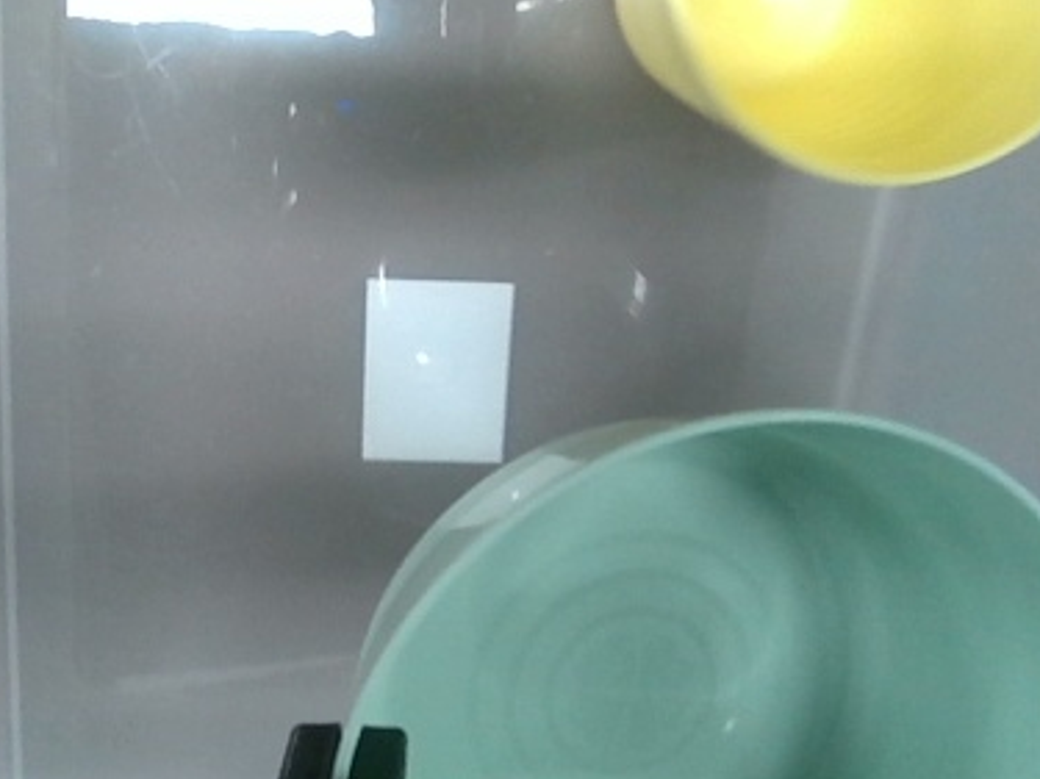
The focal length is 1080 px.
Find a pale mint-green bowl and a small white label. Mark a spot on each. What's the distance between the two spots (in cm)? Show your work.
Pale mint-green bowl: pixel (777, 672), depth ≈ 20.9 cm
Small white label: pixel (439, 334), depth ≈ 26.2 cm
Offset in the image plane ≈ 9.6 cm
Depth offset = 26.2 − 20.9 = 5.3 cm
Straight-line distance = √(offset in the image plane² + depth offset²) = √(9.6² + 5.3²) = 11.0 cm
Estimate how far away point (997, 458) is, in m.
0.278
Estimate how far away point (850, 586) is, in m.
0.199
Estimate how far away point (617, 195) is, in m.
0.254
